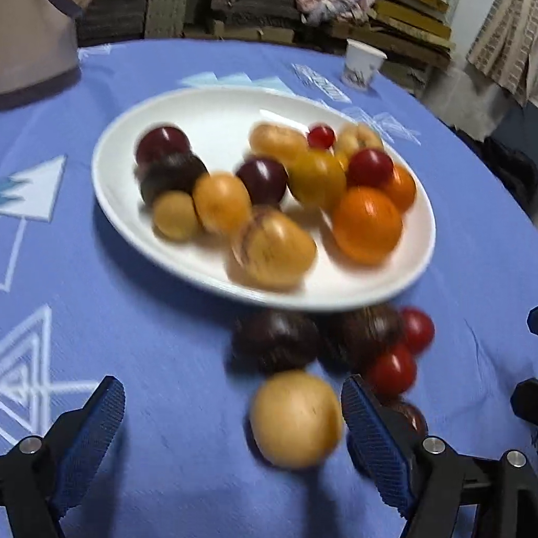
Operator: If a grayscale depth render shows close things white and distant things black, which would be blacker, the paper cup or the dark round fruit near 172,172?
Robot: the paper cup
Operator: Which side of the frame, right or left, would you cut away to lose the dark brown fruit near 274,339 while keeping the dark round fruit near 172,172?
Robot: right
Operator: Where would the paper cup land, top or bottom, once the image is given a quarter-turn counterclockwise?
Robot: top
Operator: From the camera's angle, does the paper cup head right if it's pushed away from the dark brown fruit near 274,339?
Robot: yes
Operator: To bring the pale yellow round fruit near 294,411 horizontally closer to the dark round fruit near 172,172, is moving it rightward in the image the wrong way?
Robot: yes
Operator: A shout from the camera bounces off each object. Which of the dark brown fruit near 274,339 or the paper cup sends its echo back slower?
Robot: the paper cup
